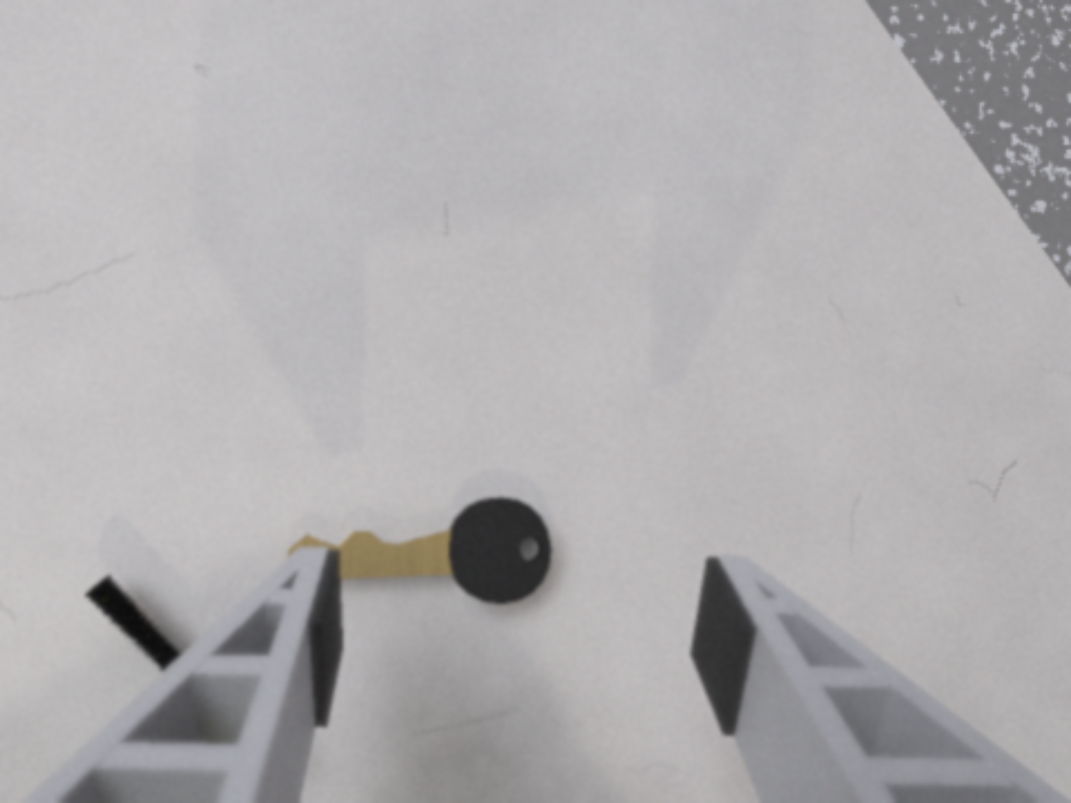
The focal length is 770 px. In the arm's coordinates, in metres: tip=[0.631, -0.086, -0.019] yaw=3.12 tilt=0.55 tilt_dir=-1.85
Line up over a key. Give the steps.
Key: pixel (458, 552)
Going straight down, the gripper lands at: (484, 585)
Gap right in the picture ~ -0.005 m
Gap up in the picture ~ 0.006 m
Picture right, in the arm's axes = (cos(yaw), sin(yaw)) = (cos(3.12), sin(3.12)) = (-1.000, 0.022)
Picture up, in the arm's axes = (-sin(yaw), cos(yaw)) = (-0.022, -1.000)
Move = gap right * picture right + gap up * picture up = -0.005 * (-1.000, 0.022) + 0.006 * (-0.022, -1.000) = (0.005, -0.006) m
Target = tip + move = (0.631, -0.086) + (0.005, -0.006) = (0.636, -0.092) m
Distance to move = sqrt(0.005**2 + (-0.006)**2) = 0.008 m
Lined up before moving (within 0.02 m)? 0.008 < 0.02, so yes
